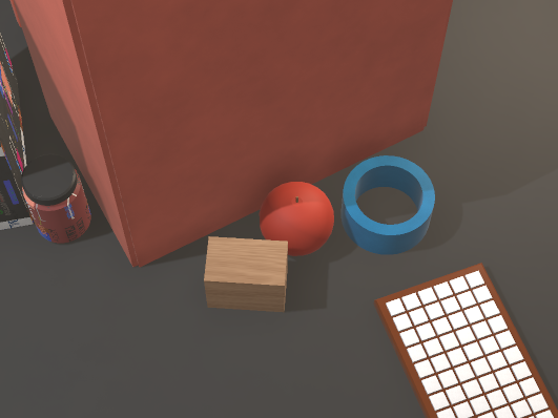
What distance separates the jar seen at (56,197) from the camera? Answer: Roughly 3.9 ft from the viewpoint.
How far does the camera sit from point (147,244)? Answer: I'd estimate 4.0 ft.
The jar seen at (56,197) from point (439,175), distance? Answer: Somewhere around 1.5 ft.
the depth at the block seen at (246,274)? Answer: 3.9 ft or so.
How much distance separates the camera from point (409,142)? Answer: About 4.4 ft from the camera.
